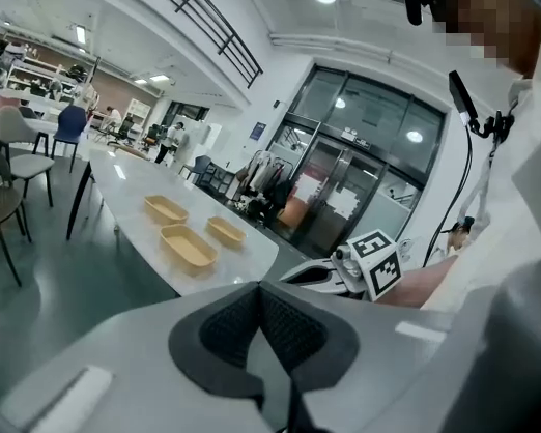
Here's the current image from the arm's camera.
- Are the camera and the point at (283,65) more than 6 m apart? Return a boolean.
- False
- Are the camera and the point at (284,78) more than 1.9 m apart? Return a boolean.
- True
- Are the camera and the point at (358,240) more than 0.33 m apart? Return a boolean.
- False
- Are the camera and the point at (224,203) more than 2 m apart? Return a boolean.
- True
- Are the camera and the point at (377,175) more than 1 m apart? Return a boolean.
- True
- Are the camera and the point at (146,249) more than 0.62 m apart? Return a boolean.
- False
